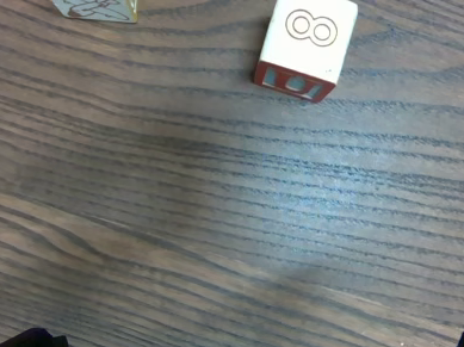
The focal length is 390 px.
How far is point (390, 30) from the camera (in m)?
0.172
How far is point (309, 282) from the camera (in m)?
0.174
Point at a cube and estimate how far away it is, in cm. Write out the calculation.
Location: (310, 28)
Opposite edges: (267, 32), (344, 55)
Span in pixels = √((344 - 267)² + (55 - 32)²) = 80 px
True span ≈ 2.9 cm
Distance from the camera = focal length · true span / span in pixels = 390 · 2.9 / 80 = 14.1 cm
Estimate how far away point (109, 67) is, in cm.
16.6
